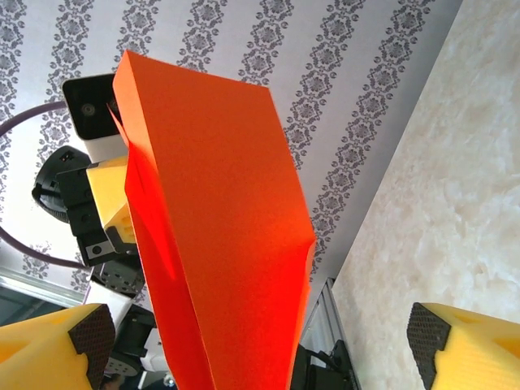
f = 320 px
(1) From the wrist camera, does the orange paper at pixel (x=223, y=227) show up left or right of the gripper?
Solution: left
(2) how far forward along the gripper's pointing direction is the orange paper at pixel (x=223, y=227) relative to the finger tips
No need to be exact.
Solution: 5 centimetres
